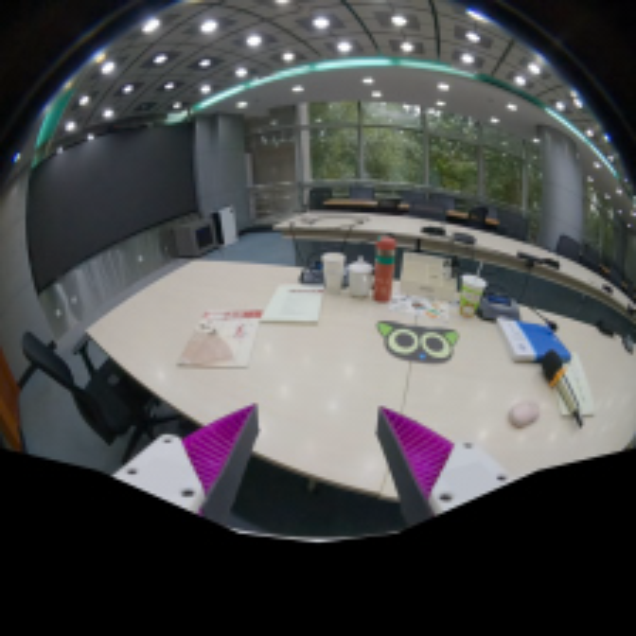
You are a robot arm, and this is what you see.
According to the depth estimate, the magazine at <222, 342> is 27.0 inches from the camera.
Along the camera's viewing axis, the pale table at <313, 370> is 22.9 inches out.
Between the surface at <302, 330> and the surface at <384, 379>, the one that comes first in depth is the surface at <384, 379>.
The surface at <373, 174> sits 176.7 inches from the camera.
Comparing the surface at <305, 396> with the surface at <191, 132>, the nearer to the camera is the surface at <305, 396>.
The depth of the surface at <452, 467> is 3.1 inches.
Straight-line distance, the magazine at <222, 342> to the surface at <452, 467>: 27.3 inches.
